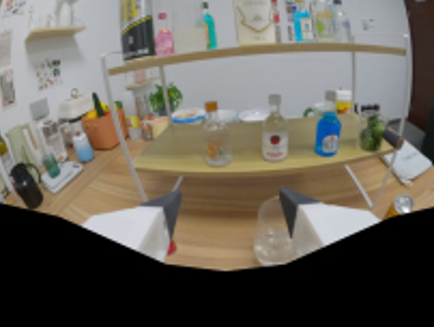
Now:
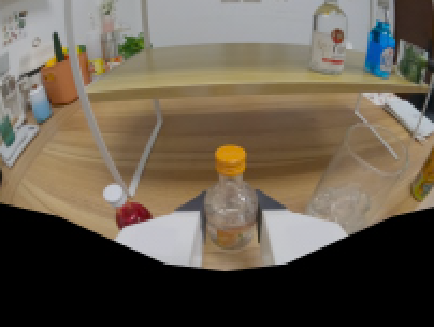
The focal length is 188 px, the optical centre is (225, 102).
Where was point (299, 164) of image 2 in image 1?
hidden
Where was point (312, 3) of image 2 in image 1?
hidden
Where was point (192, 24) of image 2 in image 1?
[219, 71]
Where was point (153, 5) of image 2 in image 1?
hidden
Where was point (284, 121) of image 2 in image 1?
[276, 175]
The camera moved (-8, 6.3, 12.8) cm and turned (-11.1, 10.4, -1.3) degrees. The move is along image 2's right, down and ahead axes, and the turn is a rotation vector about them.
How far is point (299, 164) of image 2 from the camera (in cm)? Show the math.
Same point in image 1: hidden, so can't triangulate
Depth by eye ≈ 26.8 cm
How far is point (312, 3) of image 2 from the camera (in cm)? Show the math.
Same point in image 1: hidden, so can't triangulate
Depth by eye ≈ 171.0 cm
